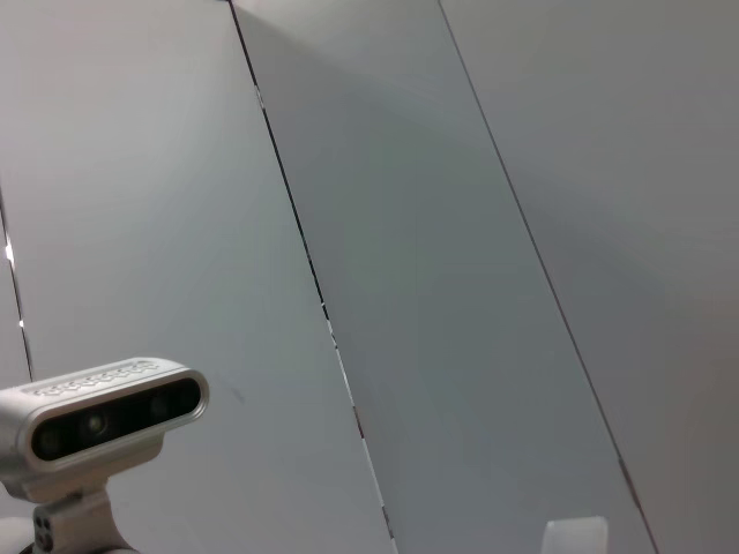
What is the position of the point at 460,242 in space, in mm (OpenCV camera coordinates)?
(94, -41, 797)

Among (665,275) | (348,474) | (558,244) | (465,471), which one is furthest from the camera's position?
(348,474)

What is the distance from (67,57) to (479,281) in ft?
2.156

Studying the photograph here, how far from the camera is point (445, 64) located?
78.6cm

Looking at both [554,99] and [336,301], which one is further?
[336,301]

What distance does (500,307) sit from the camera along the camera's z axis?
75.9 centimetres

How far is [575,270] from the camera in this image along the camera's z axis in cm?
67.8

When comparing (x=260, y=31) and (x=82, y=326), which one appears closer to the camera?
(x=82, y=326)

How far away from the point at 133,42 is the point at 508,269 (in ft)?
2.209

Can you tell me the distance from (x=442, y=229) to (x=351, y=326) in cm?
23.7

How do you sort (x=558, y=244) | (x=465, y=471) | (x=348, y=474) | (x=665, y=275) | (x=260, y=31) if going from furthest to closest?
1. (x=260, y=31)
2. (x=348, y=474)
3. (x=465, y=471)
4. (x=558, y=244)
5. (x=665, y=275)

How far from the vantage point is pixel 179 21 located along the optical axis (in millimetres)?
1096

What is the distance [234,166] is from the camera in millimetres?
1049

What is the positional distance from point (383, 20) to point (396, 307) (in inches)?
14.04

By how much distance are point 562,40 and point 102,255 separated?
0.610m

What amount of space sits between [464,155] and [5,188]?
0.566 m

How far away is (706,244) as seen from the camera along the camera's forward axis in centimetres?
57.4

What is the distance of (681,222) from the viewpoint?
58.8 centimetres

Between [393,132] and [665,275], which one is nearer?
[665,275]

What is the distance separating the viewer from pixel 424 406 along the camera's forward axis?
0.877 meters

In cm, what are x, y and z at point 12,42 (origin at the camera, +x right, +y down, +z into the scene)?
(-49.1, -31.9, 94.7)

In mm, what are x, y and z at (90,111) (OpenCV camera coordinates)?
(-392, -230, 966)

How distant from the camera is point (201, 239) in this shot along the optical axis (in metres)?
0.977
